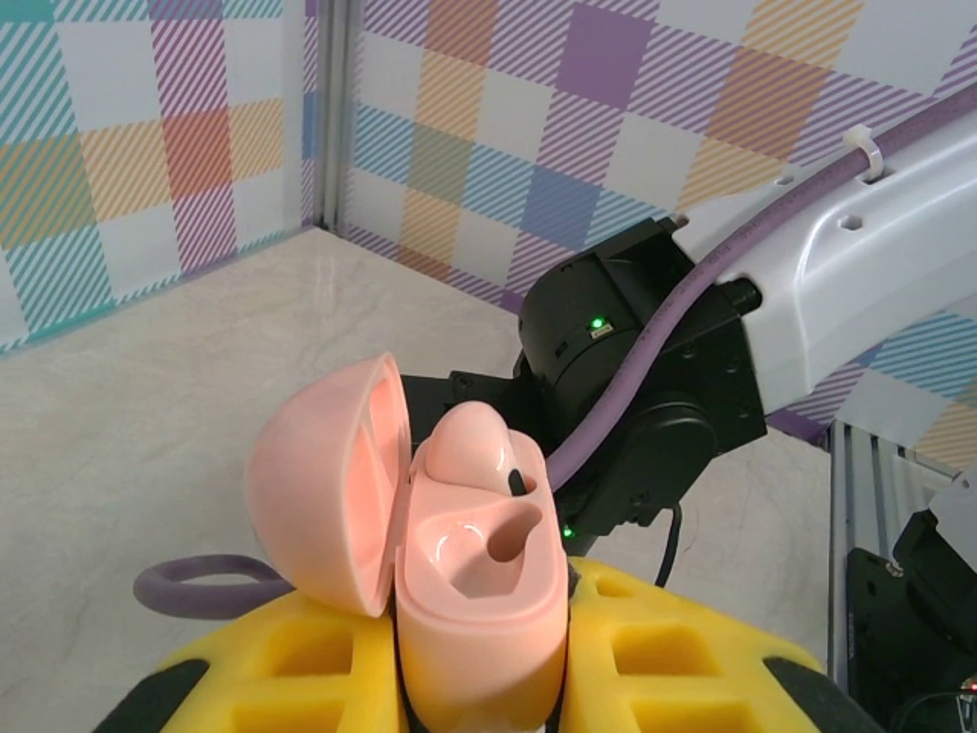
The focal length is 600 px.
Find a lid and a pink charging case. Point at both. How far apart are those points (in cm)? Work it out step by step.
Lid: pixel (330, 458), depth ≈ 6.7 cm
Pink charging case: pixel (354, 519), depth ≈ 6.7 cm
Difference in the image plane ≈ 0.7 cm
Depth difference = 6.7 - 6.7 = 0.0 cm
Total distance = √(difference in the image plane² + depth difference²) = √(0.7² + 0.0²) = 0.7 cm
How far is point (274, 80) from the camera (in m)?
0.718
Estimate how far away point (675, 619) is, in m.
0.068
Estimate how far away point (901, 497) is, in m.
0.609
